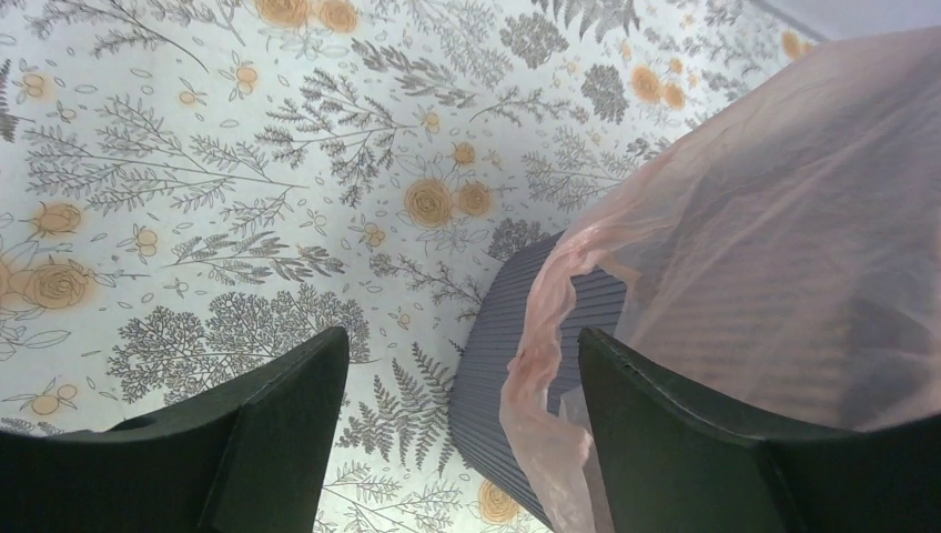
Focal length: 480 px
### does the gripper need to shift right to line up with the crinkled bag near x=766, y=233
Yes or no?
yes

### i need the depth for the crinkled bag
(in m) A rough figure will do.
0.14

